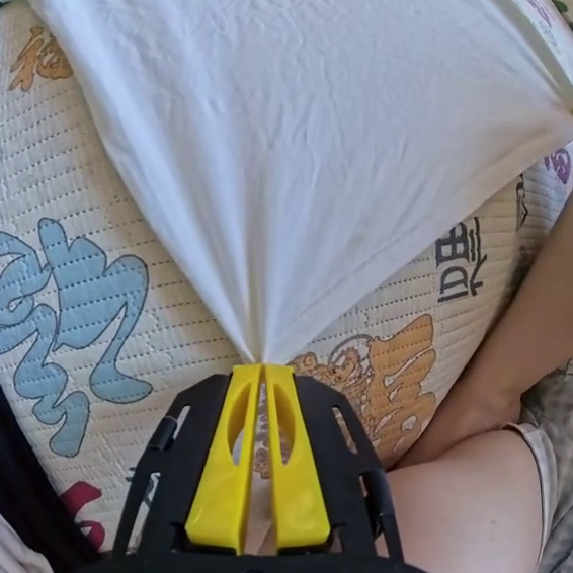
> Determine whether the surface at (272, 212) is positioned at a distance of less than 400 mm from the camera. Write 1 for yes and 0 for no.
1
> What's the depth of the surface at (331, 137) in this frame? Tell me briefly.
Roughly 210 mm.
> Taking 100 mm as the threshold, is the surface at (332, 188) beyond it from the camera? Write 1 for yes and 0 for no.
1
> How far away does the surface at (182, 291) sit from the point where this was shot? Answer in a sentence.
I'd say 199 mm.
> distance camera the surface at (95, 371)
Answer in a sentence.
I'd say 185 mm.
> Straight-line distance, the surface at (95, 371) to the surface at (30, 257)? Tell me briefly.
~104 mm
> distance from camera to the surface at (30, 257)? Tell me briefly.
Approximately 161 mm.
